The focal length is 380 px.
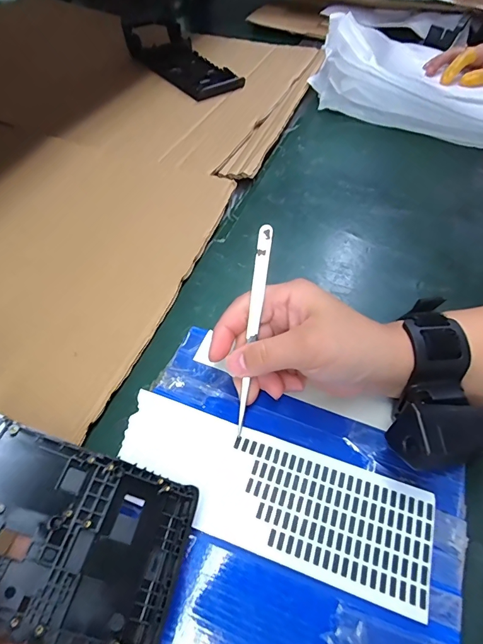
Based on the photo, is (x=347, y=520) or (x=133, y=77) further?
(x=133, y=77)

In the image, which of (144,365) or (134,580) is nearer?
(134,580)

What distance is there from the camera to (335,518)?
0.221 m

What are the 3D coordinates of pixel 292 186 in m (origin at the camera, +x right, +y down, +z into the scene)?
(0.056, -0.150, 0.424)

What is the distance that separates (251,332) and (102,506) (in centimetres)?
12.5

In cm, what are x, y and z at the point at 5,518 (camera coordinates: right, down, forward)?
(-10.2, 8.5, 16.6)

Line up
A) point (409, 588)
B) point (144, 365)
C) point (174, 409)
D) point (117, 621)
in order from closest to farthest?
point (117, 621) < point (409, 588) < point (174, 409) < point (144, 365)

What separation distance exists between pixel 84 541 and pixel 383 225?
0.366 m

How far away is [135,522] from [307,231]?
0.948ft

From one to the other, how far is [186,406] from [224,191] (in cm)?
22.7

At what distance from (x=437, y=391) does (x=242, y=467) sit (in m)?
0.128

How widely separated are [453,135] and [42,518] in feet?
1.931

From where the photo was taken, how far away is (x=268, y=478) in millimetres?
232

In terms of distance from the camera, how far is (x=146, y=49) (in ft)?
1.834

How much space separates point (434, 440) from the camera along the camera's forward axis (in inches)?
8.18

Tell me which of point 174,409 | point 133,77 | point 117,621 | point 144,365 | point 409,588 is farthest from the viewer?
point 133,77

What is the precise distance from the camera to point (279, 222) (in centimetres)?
38.0

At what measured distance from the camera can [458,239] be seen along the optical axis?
394 millimetres

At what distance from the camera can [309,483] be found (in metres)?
0.231

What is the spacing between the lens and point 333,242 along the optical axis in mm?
369

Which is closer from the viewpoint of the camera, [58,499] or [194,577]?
[58,499]

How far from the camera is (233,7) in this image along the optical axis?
1248mm

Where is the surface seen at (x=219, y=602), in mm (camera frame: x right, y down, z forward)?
(-11, 146, 200)
